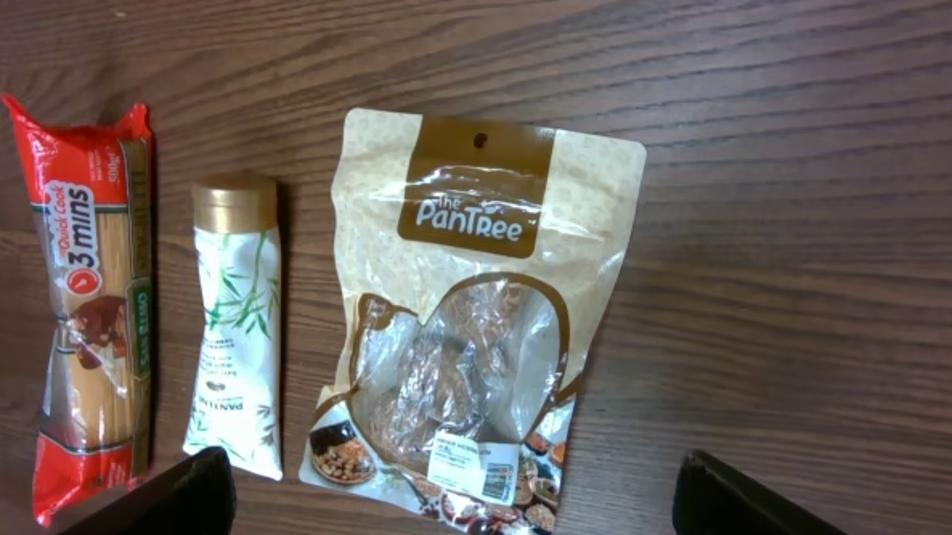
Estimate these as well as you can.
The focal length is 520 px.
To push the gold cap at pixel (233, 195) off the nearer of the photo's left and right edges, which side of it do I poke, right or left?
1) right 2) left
1)
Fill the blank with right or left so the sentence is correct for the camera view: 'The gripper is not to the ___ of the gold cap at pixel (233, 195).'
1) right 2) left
2)
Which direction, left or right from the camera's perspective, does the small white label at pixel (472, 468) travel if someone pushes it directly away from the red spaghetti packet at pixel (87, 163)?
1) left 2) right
2)
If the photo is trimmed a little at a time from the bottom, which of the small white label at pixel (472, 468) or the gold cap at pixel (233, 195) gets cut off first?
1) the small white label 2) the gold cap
1)
